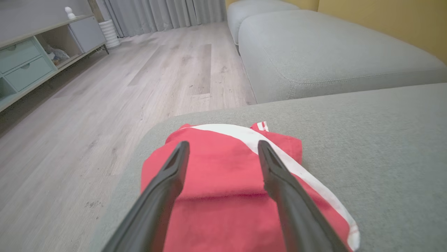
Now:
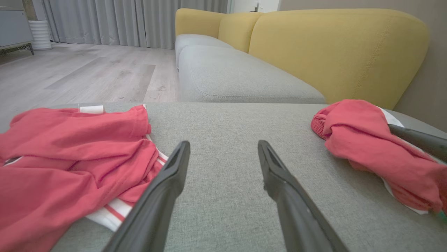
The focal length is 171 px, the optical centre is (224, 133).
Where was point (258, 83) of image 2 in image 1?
[356, 59]
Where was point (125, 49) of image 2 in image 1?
[179, 32]
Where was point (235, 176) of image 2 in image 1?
[403, 214]
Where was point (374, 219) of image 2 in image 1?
out of view
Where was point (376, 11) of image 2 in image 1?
out of view
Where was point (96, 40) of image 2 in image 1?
[152, 27]
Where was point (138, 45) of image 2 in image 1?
[189, 24]
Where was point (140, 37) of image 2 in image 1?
[190, 15]
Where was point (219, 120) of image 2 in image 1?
[347, 130]
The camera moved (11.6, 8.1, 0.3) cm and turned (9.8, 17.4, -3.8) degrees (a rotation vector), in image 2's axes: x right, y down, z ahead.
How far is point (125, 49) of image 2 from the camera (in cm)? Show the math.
In image 1: (179, 32)
Lens distortion: small
Without the rotation = (179, 32) rotated by (-9.8, -17.4, 3.8) degrees = (130, 54)
Disparity in x = 130 - 125 = 5 px, too small to triangulate
Estimated depth ≈ 274.0 cm
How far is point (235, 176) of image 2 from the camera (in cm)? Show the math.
In image 1: (403, 214)
Lens distortion: too large to triangulate
Estimated depth ≈ 20.1 cm
